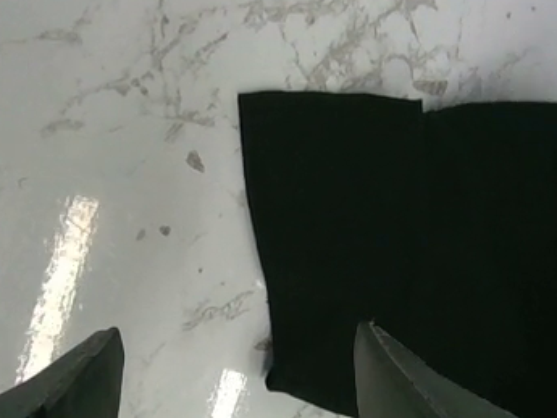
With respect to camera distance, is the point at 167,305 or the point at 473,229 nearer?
the point at 167,305

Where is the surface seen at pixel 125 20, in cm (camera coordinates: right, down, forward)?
(-6.2, -7.5, 25.6)

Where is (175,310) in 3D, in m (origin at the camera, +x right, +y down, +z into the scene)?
(-0.048, 0.048, 0.291)

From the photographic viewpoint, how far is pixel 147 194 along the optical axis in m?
0.27

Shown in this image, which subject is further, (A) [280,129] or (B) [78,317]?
(A) [280,129]

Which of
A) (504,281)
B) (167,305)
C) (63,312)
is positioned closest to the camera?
(63,312)

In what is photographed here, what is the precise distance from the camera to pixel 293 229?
1.034 ft

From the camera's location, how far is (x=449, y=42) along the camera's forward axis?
360 mm

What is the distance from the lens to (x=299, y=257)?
0.32 metres

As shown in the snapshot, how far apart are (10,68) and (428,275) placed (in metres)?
0.23

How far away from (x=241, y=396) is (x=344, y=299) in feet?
0.24

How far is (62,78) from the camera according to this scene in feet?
0.81

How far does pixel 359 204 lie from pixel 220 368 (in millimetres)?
109

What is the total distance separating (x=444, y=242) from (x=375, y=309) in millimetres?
55

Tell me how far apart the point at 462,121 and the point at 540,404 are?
201 mm

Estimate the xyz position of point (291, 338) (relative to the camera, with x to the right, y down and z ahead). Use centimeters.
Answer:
(0.6, 6.7, 32.4)

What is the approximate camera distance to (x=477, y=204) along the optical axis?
1.183ft

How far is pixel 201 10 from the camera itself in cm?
27.4

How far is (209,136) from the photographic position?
28.6 cm

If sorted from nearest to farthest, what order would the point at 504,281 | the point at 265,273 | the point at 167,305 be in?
the point at 167,305 → the point at 265,273 → the point at 504,281

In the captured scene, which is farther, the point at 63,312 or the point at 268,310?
the point at 268,310

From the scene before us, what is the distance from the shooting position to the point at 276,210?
30.9 cm

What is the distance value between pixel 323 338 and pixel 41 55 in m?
0.19
